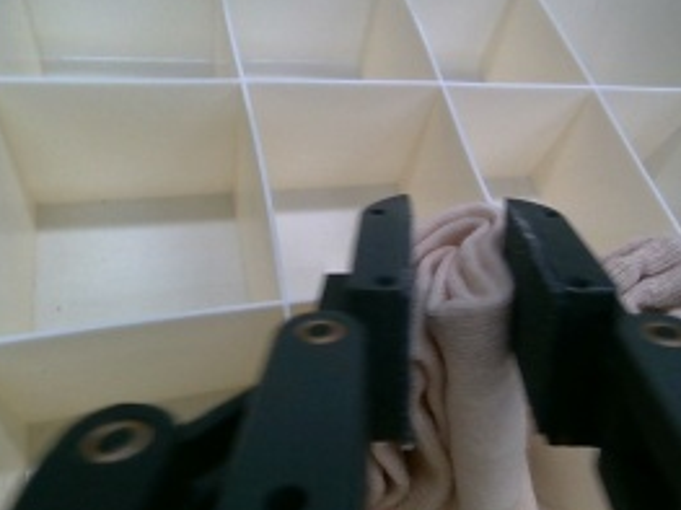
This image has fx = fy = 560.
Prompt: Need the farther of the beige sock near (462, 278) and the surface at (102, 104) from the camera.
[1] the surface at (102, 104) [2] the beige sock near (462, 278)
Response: 1

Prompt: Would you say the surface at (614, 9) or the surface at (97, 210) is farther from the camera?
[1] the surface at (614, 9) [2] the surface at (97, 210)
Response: 1

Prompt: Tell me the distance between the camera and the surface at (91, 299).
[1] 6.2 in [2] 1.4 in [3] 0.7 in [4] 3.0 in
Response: 1

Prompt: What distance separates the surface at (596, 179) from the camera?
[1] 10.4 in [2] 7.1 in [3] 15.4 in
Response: 2

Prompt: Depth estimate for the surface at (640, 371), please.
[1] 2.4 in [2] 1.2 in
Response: 1

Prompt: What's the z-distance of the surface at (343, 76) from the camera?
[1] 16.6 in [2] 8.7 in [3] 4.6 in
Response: 2

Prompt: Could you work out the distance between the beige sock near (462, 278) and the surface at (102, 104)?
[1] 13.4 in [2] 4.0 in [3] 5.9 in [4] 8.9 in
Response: 2

